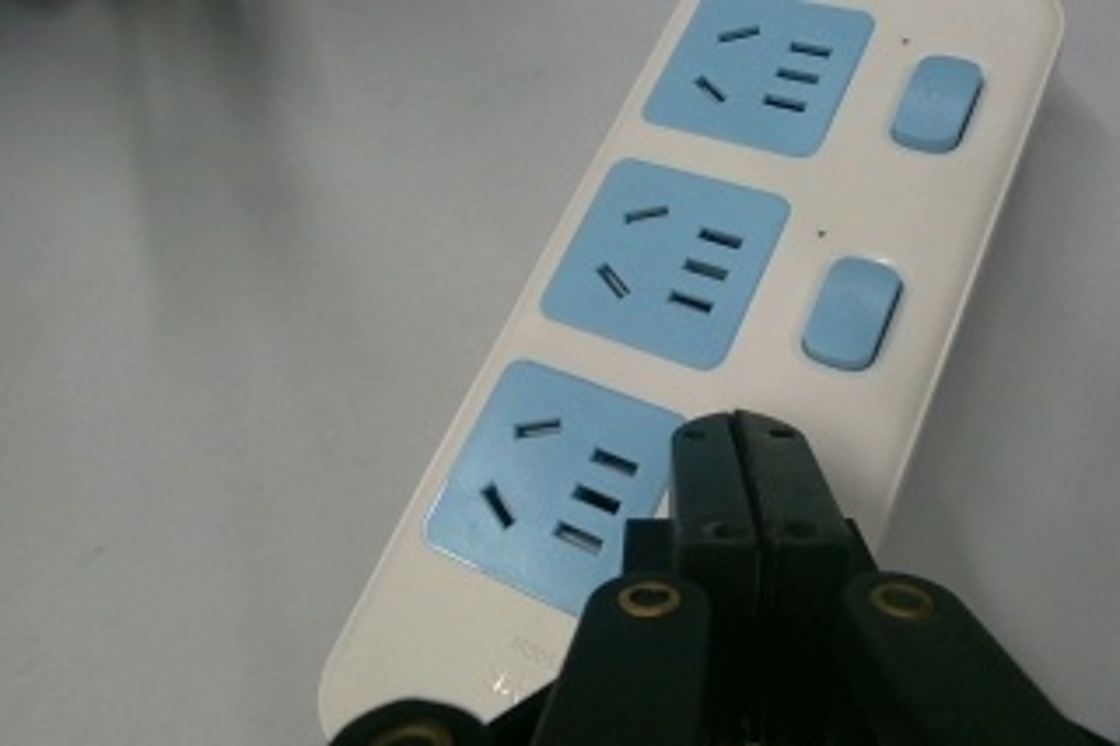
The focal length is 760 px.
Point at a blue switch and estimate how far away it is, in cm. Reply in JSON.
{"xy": [936, 110], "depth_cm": 12.7}
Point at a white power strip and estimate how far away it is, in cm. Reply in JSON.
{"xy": [754, 271], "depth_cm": 12.4}
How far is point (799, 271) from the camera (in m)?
0.123
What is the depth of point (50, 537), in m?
0.172
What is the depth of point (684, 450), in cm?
8.8
